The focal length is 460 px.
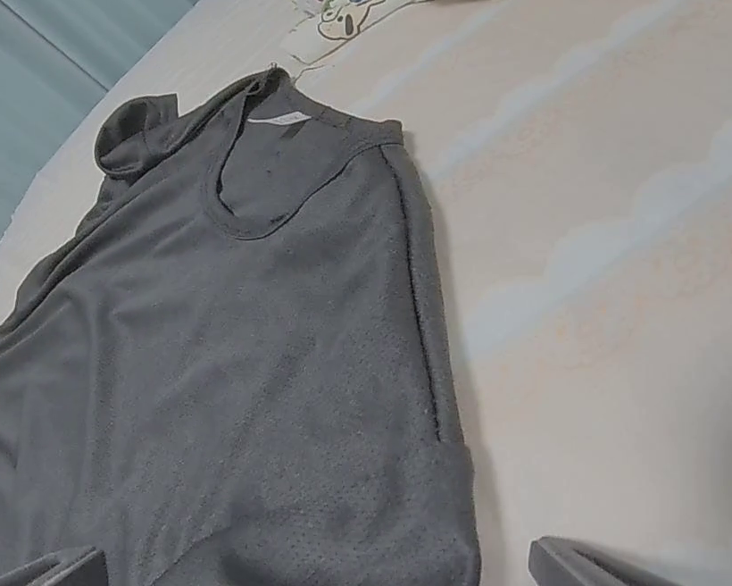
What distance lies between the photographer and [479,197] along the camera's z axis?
15.5 centimetres

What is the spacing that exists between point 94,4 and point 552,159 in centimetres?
168.3

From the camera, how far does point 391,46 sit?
254 mm

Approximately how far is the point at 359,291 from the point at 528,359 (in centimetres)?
6.1

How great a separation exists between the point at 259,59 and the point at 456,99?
0.27 metres

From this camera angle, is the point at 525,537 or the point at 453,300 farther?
the point at 453,300

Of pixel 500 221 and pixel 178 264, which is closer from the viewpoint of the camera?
pixel 500 221

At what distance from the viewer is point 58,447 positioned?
21.9 centimetres

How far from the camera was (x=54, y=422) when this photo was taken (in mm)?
236

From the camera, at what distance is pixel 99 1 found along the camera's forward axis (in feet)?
3.98

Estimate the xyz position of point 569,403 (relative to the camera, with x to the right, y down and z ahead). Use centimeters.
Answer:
(4.8, 2.5, 10.3)

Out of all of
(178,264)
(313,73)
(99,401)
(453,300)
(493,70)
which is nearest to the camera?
(453,300)

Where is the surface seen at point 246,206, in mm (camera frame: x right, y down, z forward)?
(-63, -47, 240)

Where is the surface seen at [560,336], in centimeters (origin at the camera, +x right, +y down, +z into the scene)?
(4.9, 1.0, 11.3)

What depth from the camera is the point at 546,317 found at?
11.8cm

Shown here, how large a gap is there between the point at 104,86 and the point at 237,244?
5.295 ft

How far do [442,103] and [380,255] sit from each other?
0.08 metres

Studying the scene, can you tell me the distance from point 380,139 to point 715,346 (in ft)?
0.49

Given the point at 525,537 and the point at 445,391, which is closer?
the point at 525,537

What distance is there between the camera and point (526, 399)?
109 millimetres

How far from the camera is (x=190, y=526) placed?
0.14m

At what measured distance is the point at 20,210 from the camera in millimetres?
998

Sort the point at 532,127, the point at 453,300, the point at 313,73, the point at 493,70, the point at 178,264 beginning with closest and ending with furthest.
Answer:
1. the point at 453,300
2. the point at 532,127
3. the point at 493,70
4. the point at 178,264
5. the point at 313,73
